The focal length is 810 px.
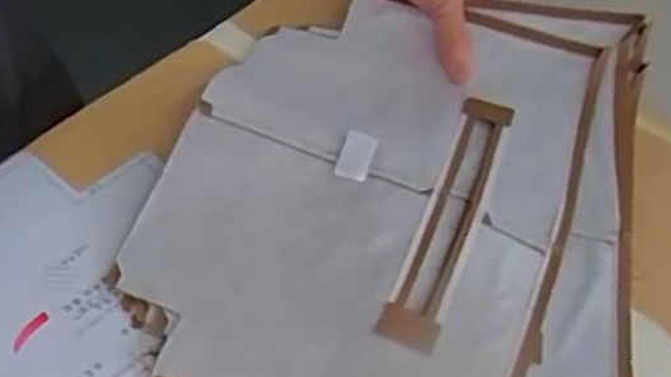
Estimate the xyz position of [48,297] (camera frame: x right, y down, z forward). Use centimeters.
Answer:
(-16.5, 6.3, 45.4)

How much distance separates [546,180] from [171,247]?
0.236 meters

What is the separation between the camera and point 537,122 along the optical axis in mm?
559

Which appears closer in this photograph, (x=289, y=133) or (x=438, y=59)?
(x=289, y=133)

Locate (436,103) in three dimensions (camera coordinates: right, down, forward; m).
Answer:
(0.067, -0.057, 0.556)

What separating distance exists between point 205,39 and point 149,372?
0.891ft

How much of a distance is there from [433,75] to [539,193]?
0.120m

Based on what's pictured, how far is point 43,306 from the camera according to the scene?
0.450 m

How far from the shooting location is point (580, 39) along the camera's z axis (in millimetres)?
575

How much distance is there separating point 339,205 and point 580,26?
0.225 m

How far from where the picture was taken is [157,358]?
43.3cm

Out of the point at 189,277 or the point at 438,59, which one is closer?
the point at 189,277

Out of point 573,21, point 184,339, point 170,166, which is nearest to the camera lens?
point 184,339

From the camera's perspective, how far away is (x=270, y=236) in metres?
0.472

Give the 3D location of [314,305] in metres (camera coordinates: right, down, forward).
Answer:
(-0.012, 0.064, 0.446)

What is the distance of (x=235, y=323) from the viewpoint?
44.3cm

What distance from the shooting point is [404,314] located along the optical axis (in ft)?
1.472

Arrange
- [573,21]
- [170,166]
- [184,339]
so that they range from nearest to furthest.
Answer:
1. [184,339]
2. [170,166]
3. [573,21]

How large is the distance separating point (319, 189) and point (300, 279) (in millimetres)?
59

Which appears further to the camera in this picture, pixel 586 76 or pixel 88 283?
pixel 586 76

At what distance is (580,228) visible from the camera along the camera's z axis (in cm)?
50.6

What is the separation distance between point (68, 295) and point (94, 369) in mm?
50

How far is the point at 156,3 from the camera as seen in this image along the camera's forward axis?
63.9cm
